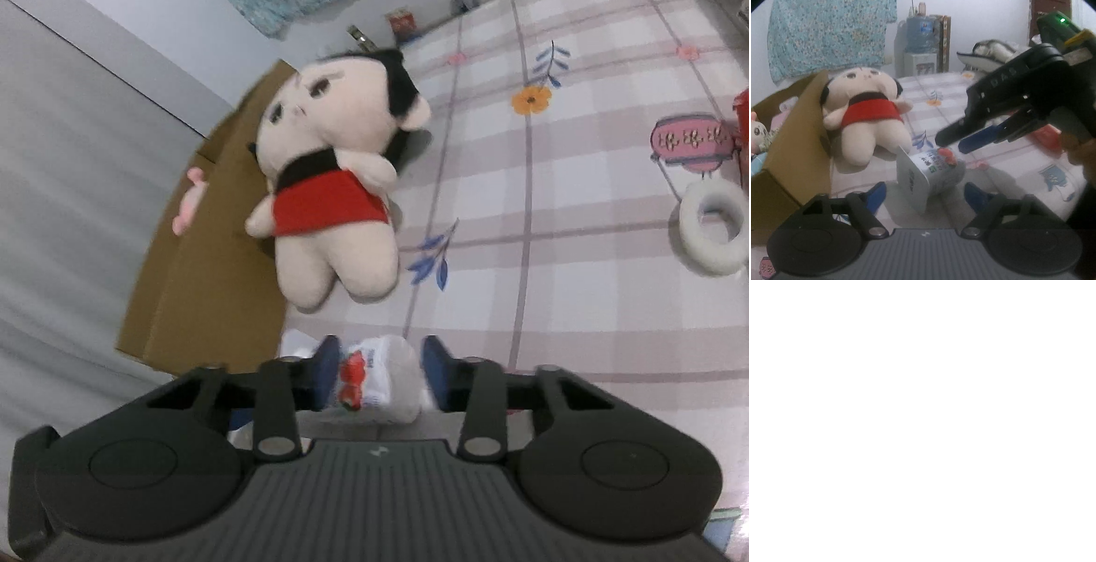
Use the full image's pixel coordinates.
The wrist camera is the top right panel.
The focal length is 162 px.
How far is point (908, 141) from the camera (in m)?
0.240
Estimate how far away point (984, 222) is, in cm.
6.3
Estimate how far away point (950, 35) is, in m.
1.513
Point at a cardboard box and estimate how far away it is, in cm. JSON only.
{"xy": [796, 151], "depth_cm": 13.2}
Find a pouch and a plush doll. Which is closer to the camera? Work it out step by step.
Pouch: at (930, 170), depth: about 15.2 cm
Plush doll: at (867, 121), depth: about 22.0 cm
Comparison: 15.2 < 22.0
Answer: pouch
